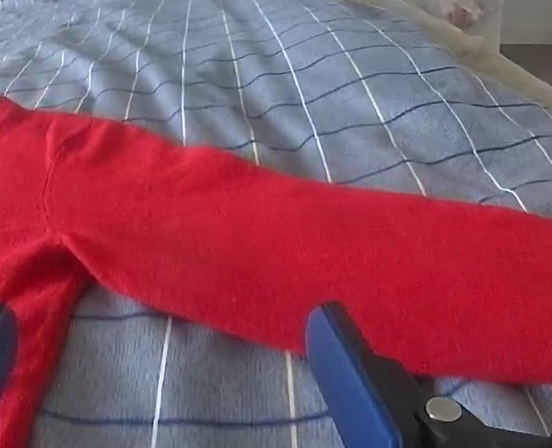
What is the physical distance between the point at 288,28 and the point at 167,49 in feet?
0.42

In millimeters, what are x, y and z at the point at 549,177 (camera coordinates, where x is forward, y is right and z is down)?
(262, 163, -22)

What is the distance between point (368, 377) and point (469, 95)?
301mm

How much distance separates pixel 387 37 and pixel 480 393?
34.9 centimetres

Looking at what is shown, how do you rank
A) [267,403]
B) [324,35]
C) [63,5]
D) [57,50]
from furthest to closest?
[63,5], [57,50], [324,35], [267,403]

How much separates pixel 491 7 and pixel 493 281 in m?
1.65

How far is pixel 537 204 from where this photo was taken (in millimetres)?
246

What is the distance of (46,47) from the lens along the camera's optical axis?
0.54 metres

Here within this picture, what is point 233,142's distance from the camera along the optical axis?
0.32 m

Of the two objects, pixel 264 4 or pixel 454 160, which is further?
pixel 264 4

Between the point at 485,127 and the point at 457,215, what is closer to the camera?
the point at 457,215

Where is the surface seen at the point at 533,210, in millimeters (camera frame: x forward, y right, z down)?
(242, 139, -4)

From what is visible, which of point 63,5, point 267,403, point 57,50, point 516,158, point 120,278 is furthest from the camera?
point 63,5

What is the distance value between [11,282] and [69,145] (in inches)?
5.57

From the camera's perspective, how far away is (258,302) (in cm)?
20.5

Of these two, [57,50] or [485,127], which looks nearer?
[485,127]

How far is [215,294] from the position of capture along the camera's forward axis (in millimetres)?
207

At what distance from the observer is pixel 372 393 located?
0.283 ft

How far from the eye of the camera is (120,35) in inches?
22.08

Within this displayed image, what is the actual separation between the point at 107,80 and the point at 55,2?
23.80 inches

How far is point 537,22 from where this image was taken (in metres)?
2.06

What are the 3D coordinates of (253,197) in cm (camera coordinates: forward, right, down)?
(26.9, -1.2, -1.4)

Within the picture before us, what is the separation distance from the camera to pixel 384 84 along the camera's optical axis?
0.36 metres
